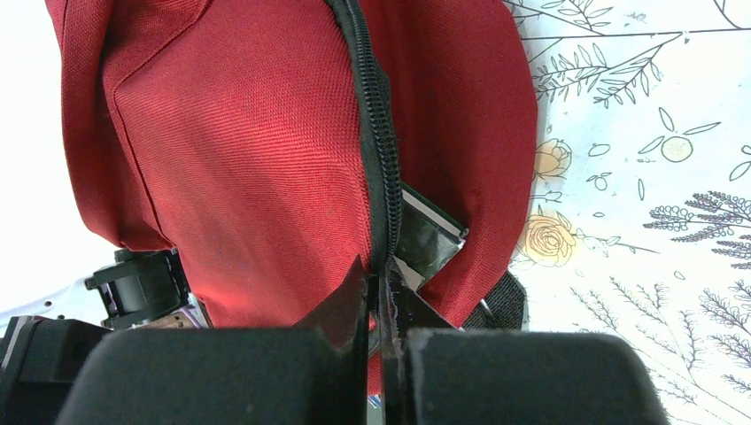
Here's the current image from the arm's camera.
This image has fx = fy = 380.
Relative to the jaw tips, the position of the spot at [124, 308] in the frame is lower.
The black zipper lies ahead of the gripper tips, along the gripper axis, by 1.5 cm.
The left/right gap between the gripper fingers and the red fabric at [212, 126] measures 7.3 cm to the left.
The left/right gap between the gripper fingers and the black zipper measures 0.1 cm to the right.
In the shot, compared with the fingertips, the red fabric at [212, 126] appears higher.
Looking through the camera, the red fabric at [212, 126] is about 16.7 cm away.
